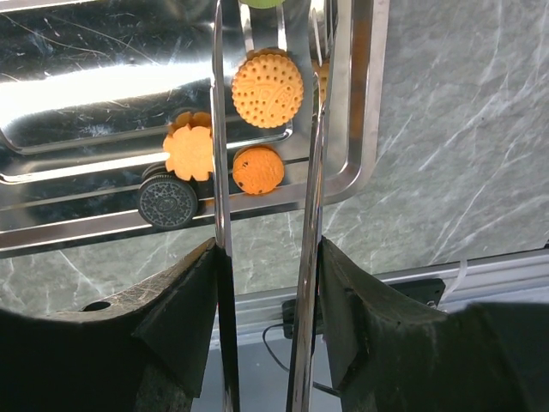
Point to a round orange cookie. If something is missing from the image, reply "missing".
column 268, row 88
